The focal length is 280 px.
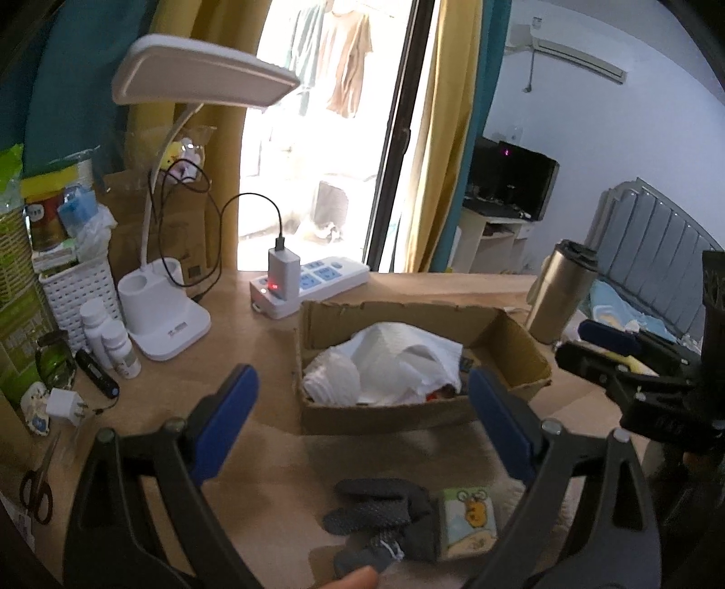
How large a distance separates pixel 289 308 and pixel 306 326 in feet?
0.254

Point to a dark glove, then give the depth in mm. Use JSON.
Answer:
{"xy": [381, 512], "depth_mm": 152}

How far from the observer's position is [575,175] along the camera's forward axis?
142.9 centimetres

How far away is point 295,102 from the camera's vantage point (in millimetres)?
1177

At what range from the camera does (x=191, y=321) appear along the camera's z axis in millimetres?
299

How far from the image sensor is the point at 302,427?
21.3 centimetres

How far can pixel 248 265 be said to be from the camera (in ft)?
6.177

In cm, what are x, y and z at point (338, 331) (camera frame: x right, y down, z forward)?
(-2.4, 4.2, 30.4)

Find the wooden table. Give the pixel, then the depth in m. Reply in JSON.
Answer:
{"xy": [254, 349], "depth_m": 0.305}

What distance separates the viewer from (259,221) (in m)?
2.020

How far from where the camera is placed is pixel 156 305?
0.261m

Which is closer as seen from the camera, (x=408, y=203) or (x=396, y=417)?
(x=396, y=417)

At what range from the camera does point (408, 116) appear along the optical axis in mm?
1023

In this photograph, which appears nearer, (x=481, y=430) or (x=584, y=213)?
(x=481, y=430)

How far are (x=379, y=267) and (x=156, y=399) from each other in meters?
1.320

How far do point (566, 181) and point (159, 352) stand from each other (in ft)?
7.538

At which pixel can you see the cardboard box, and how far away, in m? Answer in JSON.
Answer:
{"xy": [385, 415], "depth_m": 0.203}

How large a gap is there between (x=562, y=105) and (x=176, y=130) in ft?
7.662

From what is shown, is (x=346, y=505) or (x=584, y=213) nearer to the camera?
(x=346, y=505)

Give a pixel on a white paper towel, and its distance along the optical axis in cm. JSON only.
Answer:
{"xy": [399, 358], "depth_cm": 24.5}

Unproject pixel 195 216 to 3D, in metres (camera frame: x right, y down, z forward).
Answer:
(-0.233, -0.109, 0.334)
